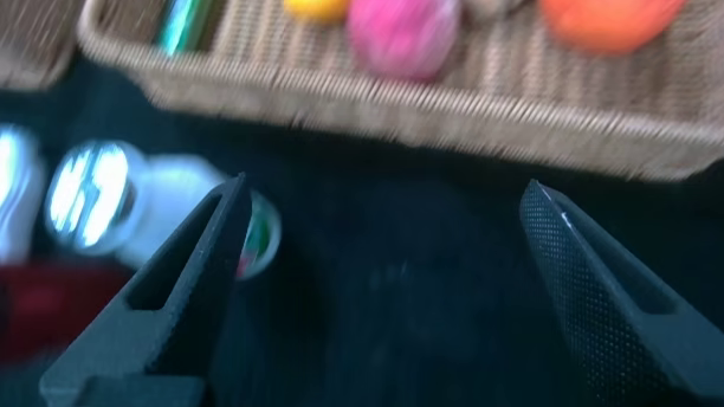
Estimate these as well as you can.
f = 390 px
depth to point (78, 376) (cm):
6.6
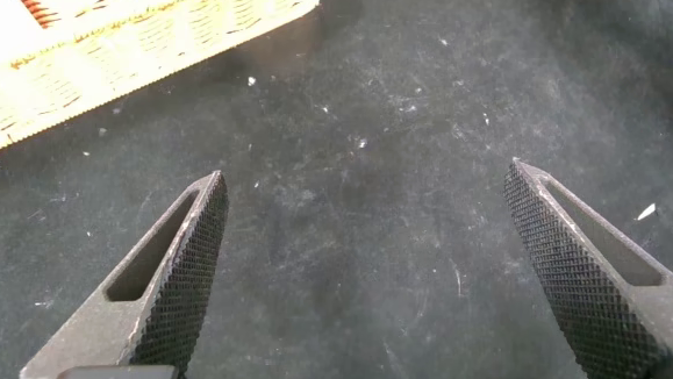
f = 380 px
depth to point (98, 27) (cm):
19.2
